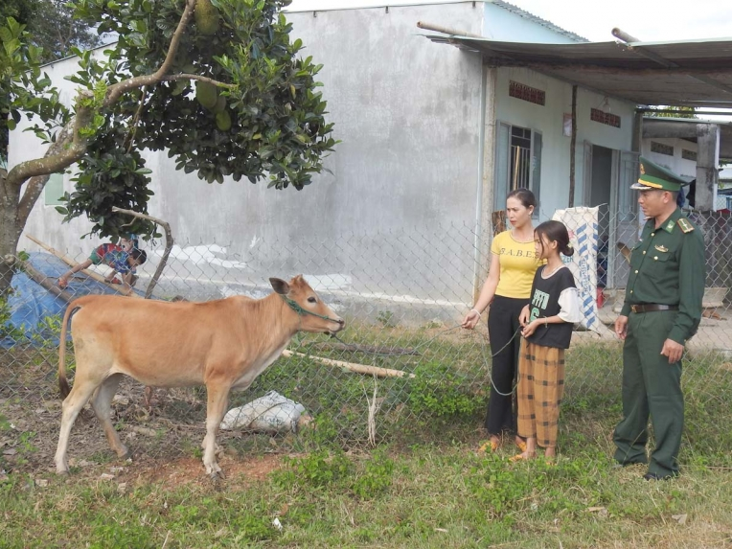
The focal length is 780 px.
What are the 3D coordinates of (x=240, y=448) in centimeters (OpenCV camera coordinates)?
(-87, 121, 538)

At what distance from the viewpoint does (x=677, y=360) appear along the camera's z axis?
15.5 feet

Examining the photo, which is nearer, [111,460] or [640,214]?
[111,460]

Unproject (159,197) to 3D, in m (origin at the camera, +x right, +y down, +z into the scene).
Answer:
(-3.30, -1.22, 12.37)

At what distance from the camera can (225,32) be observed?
20.8 feet

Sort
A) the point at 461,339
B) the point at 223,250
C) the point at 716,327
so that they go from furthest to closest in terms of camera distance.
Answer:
the point at 223,250 → the point at 716,327 → the point at 461,339

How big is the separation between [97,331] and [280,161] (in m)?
2.26

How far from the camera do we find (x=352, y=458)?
518 cm

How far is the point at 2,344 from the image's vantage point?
6.52 meters

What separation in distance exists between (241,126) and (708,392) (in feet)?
14.9

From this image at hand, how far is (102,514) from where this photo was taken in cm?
410

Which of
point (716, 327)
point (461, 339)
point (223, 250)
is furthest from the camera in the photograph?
point (223, 250)

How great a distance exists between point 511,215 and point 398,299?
4889 mm

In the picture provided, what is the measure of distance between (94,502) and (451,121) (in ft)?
22.6

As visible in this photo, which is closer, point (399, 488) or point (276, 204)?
point (399, 488)

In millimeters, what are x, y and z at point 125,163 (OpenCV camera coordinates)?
(-1942, -899, 6269)

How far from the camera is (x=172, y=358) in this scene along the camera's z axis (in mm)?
4931

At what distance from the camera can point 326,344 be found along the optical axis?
730cm

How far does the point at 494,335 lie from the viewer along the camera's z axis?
5.40 m

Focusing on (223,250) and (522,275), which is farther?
(223,250)

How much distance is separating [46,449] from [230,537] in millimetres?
1890

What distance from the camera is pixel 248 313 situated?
5.12m

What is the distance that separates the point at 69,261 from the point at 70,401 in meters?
7.87
